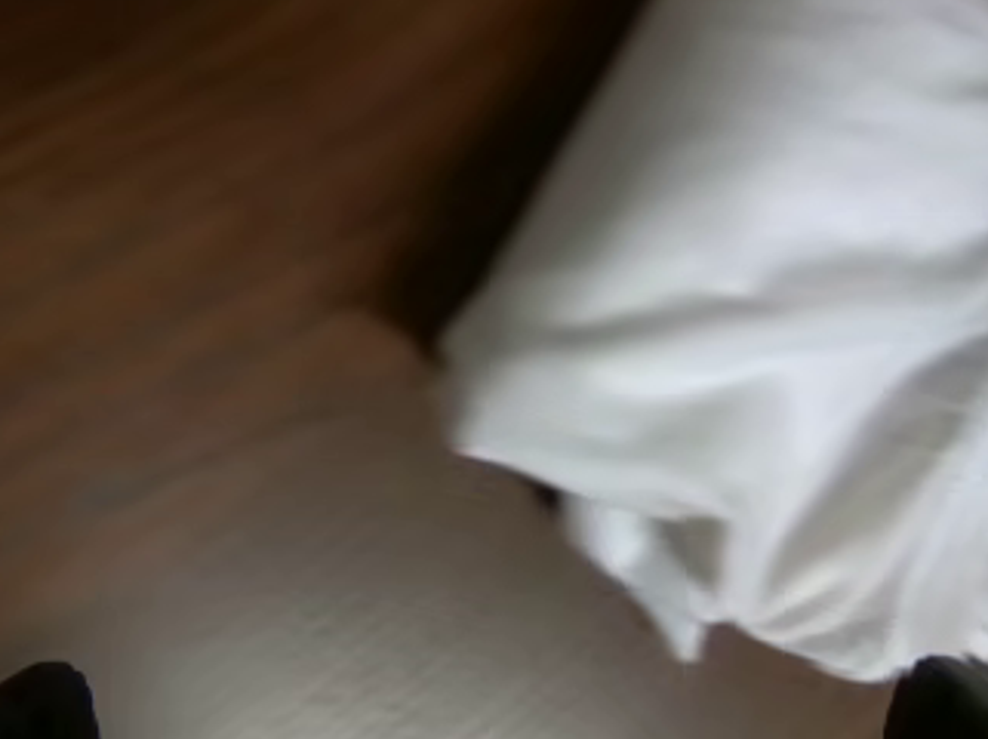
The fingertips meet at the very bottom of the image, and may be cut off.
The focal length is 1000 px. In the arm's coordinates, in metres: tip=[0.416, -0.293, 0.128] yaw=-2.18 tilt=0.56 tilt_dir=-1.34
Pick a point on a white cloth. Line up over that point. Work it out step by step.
White cloth: pixel (829, 331)
Going straight down, the gripper lands at: (256, 484)
Offset right in the picture ≈ 0.115 m
Offset up in the picture ≈ 0.034 m
Picture right, in the arm's axes = (cos(yaw), sin(yaw)) = (cos(-2.18), sin(-2.18)) = (-0.572, -0.820)
Picture up, in the arm's axes = (-sin(yaw), cos(yaw)) = (0.820, -0.572)
Move = offset right × picture right + offset up × picture up = 0.115 × (-0.572, -0.820) + 0.034 × (0.820, -0.572) = (-0.038, -0.114) m
Target = tip + move = (0.416, -0.293) + (-0.038, -0.114) = (0.378, -0.407) m
Distance to move = √((-0.038)² + (-0.114)²) = 0.120 m
Lined up before the move (within 0.02 m)? 0.120 ≥ 0.02, so no
